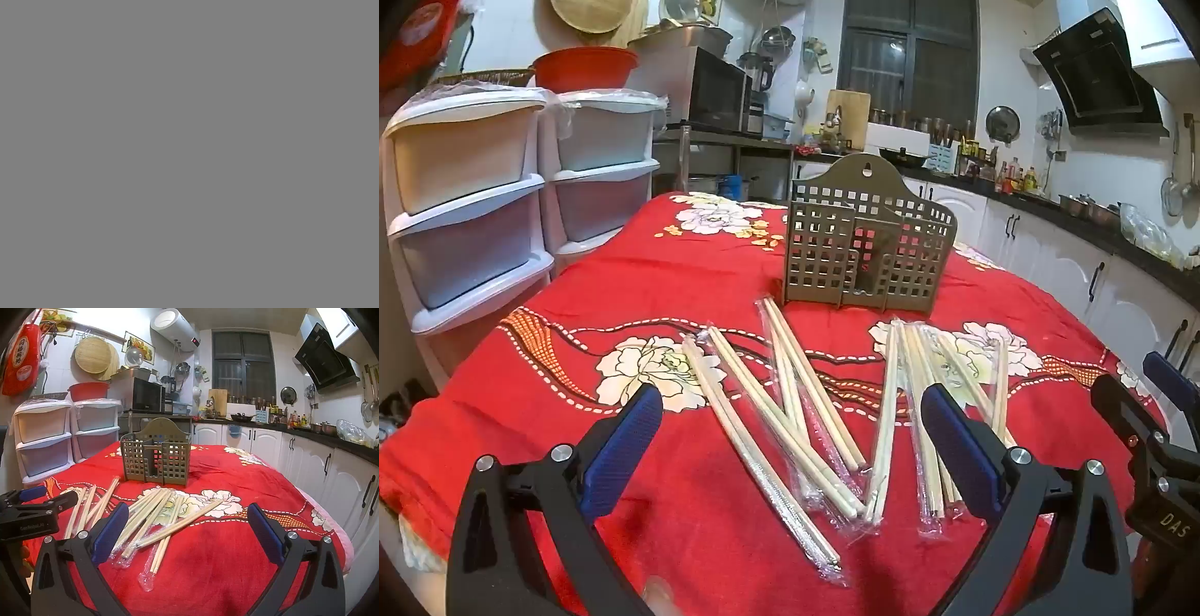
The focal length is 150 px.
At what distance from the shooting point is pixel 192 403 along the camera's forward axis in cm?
217.4

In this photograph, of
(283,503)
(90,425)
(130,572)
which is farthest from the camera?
(90,425)

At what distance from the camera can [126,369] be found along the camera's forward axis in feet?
2.917

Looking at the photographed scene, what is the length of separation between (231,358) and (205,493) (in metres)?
2.799

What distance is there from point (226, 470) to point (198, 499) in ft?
0.576

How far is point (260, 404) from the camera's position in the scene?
2.056 meters

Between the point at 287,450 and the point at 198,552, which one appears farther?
the point at 287,450

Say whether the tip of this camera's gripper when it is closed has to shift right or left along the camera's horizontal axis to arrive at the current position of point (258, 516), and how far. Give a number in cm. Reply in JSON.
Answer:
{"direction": "right", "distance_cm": 4.7}

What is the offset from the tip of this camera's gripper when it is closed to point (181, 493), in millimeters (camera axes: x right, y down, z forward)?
(-15, 30, 192)

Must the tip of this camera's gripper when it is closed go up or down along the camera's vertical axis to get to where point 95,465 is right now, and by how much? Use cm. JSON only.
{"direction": "up", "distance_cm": 2.9}

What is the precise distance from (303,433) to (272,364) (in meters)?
1.808

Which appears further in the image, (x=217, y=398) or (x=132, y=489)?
(x=217, y=398)

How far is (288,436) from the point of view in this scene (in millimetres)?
1352

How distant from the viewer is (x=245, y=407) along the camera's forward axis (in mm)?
2154

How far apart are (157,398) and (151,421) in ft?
3.158

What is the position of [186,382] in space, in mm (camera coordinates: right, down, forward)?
(-35, -1314, 2084)

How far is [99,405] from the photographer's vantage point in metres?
0.675

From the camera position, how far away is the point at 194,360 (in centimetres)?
196.3

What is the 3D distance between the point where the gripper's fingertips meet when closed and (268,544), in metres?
0.078

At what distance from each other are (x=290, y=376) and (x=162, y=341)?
84.13 inches

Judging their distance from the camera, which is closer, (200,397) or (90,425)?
(90,425)

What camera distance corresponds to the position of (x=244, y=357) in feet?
6.574

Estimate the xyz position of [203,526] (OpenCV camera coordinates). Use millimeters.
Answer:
(23, 98, 213)

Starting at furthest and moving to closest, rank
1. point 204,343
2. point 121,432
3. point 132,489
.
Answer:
point 204,343, point 121,432, point 132,489

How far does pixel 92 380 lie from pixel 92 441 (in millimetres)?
603

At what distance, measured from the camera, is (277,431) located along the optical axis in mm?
1590

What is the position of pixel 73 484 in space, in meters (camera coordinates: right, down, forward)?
(-0.322, 0.058, 0.310)
